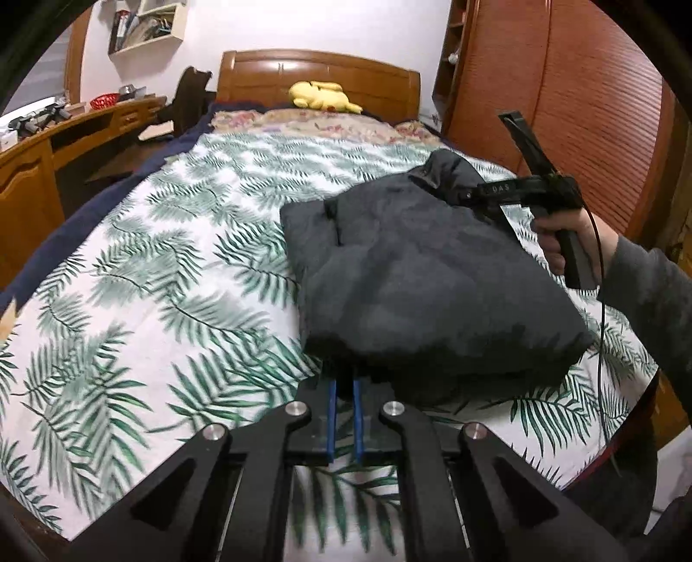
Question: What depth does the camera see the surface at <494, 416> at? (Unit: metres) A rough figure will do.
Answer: 0.16 m.

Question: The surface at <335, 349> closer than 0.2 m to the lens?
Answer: Yes.

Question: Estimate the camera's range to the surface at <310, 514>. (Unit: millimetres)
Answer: 97 mm.

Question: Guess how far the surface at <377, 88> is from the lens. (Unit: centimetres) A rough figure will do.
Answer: 152 cm.

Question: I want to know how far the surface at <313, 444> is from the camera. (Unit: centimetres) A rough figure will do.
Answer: 7 cm.

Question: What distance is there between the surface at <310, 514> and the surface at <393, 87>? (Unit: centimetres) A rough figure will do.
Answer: 218 cm.

